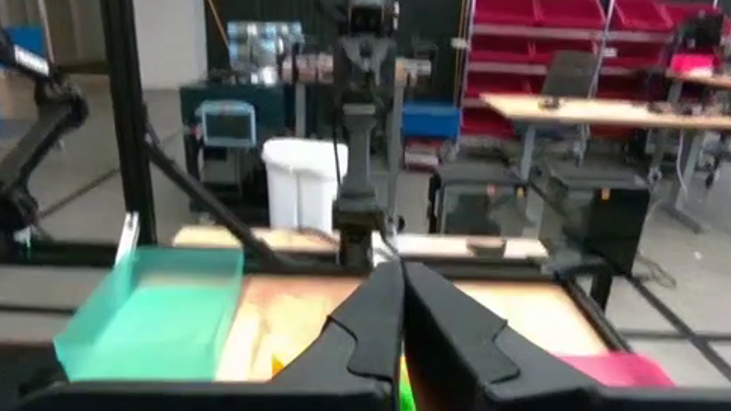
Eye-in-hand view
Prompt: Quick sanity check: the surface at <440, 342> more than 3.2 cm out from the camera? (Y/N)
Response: Y

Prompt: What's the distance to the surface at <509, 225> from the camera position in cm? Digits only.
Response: 270.9

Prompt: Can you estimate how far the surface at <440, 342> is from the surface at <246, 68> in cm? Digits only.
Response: 278.3

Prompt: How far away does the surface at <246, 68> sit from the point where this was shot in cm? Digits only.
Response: 266.6

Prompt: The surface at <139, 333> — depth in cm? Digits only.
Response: 67.9

